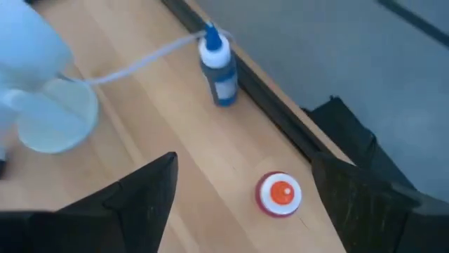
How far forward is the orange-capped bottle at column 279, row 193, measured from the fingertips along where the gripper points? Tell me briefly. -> 9.7 centimeters along the approach axis.
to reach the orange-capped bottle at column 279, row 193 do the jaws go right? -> yep
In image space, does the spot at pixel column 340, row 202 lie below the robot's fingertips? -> Yep.
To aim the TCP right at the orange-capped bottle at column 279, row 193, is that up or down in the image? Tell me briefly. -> Down, toward the orange-capped bottle at column 279, row 193.
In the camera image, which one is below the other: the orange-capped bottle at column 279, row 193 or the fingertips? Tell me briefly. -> In the camera image, the orange-capped bottle at column 279, row 193 is below the fingertips.
